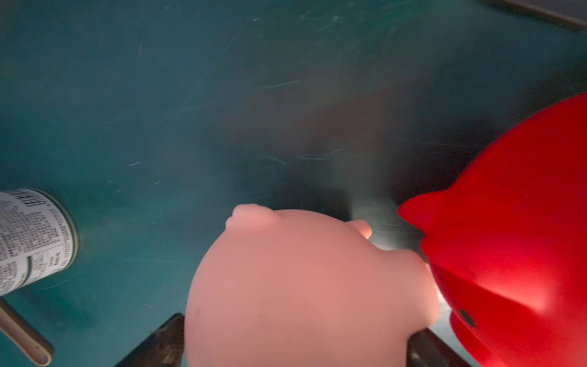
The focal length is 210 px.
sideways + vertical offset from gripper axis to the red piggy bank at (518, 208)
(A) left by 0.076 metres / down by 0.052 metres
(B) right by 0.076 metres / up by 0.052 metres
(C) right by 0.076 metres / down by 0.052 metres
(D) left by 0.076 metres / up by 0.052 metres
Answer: (B) right by 0.076 metres / up by 0.052 metres
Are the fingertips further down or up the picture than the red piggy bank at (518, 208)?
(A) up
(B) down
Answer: (B) down
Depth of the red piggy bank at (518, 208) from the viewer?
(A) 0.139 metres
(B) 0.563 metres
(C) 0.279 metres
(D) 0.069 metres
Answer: (D) 0.069 metres
